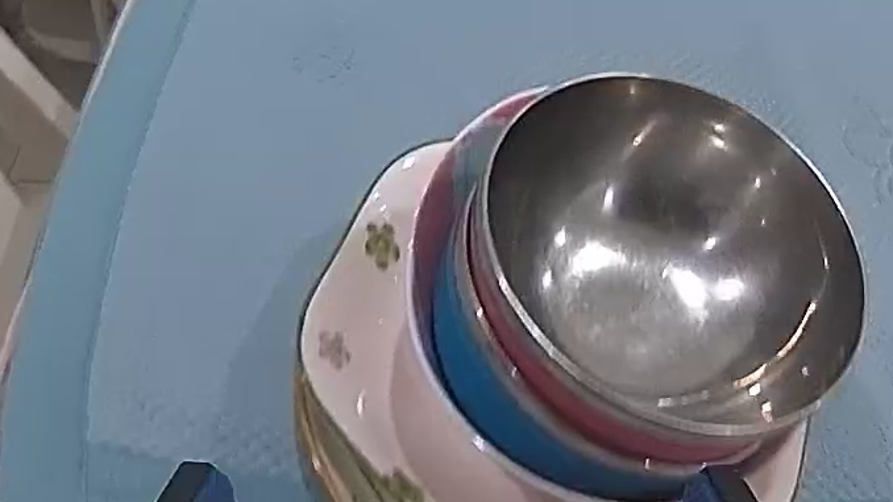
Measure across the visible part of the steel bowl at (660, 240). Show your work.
Real size ≈ 11.6 cm
Edges: (512, 120), (828, 391)
Size in the image = √((828 - 512)² + (391 - 120)²) = 416 px
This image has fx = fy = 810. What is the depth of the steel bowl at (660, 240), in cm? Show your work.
Depth = focal length × real size / size in the image = 810 × 11.6 / 416 = 22.6 cm
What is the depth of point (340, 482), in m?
0.258
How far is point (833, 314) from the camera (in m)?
0.220
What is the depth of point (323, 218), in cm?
35.4
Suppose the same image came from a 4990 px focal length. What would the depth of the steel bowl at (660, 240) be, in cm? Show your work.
Depth = focal length × real size / size in the image = 4990 × 11.6 / 416 = 139.1 cm
